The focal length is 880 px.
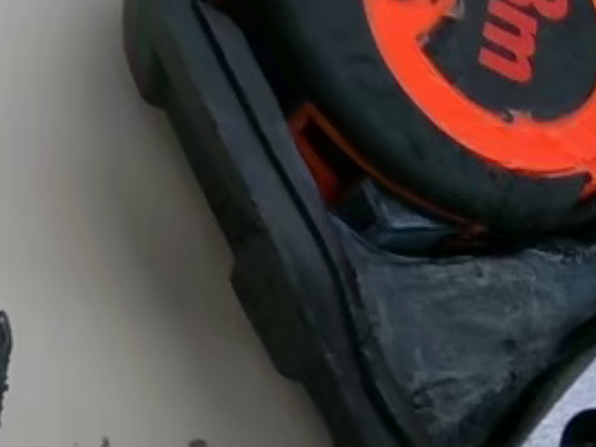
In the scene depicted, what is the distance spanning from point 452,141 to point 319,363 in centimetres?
3.5

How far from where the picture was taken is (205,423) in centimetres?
11.8

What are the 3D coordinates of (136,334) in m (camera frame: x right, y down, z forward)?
(-0.022, 0.016, 0.121)

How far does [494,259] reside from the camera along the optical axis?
121 mm

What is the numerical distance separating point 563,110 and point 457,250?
0.026 metres

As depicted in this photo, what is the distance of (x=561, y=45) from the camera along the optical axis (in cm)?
13.1

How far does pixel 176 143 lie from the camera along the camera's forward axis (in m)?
0.133

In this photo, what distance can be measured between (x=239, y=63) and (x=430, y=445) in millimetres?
54

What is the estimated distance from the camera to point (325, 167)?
0.407 ft

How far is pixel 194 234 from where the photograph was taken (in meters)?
0.129

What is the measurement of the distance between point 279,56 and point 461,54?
0.083 ft

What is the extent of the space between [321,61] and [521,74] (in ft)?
0.098

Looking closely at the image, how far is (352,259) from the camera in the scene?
4.48 inches

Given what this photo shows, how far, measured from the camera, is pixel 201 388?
0.120 metres

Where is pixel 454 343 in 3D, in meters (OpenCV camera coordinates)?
(0.021, 0.016, 0.114)

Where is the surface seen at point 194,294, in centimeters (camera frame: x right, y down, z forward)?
(-1.5, 1.0, 12.5)

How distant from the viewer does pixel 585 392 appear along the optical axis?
0.379 feet
